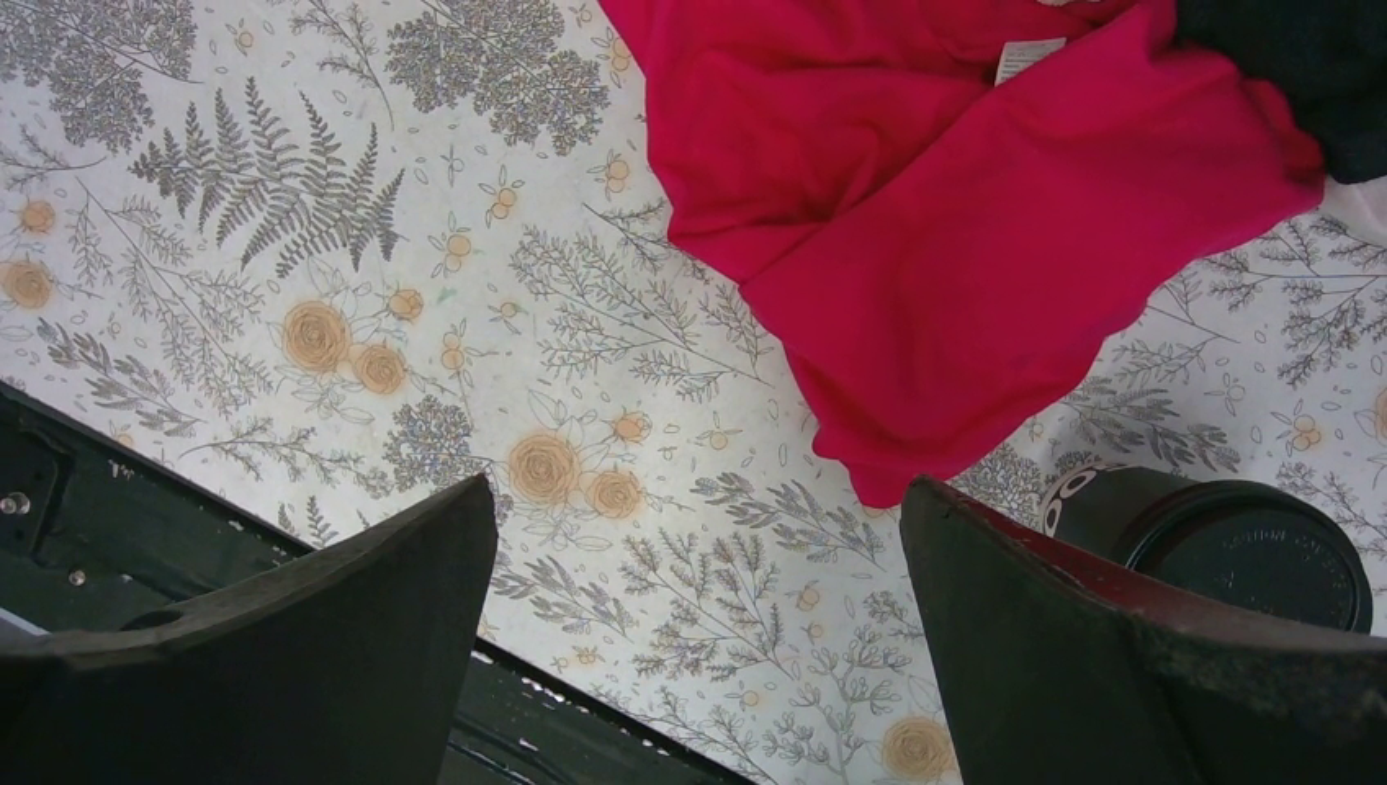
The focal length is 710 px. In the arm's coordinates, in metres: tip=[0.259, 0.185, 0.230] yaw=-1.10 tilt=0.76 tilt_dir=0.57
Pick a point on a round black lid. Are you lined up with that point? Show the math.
Round black lid: pixel (1255, 555)
Spot straight below the gripper: (743, 382)
Gap right in the picture: about 0.186 m
Gap up in the picture: about -0.050 m
Picture right, in the arm's axes = (cos(yaw), sin(yaw)) = (cos(-1.10), sin(-1.10)) = (0.454, -0.891)
Picture up, in the arm's axes = (-sin(yaw), cos(yaw)) = (0.891, 0.454)
Move = gap right * picture right + gap up * picture up = 0.186 * (0.454, -0.891) + (-0.050) * (0.891, 0.454) = (0.040, -0.188) m
Goal = tip + move = (0.259, 0.185) + (0.040, -0.188) = (0.299, -0.003) m
Length of the move = sqrt(0.040^2 + (-0.188)^2) = 0.192 m
Lined up (within 0.02 m)? 0.192 >= 0.02, so no
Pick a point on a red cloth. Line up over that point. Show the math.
Red cloth: pixel (946, 219)
Spot straight below the gripper: (743, 382)
Gap right in the picture: about 0.094 m
Gap up in the picture: about 0.078 m
Picture right, in the arm's axes = (cos(yaw), sin(yaw)) = (cos(-1.10), sin(-1.10)) = (0.454, -0.891)
Picture up, in the arm's axes = (-sin(yaw), cos(yaw)) = (0.891, 0.454)
Move = gap right * picture right + gap up * picture up = 0.094 * (0.454, -0.891) + 0.078 * (0.891, 0.454) = (0.112, -0.048) m
Goal = tip + move = (0.259, 0.185) + (0.112, -0.048) = (0.371, 0.137) m
Length of the move = sqrt(0.112^2 + (-0.048)^2) = 0.122 m
Lined up already (within 0.02 m)? 0.122 >= 0.02, so no
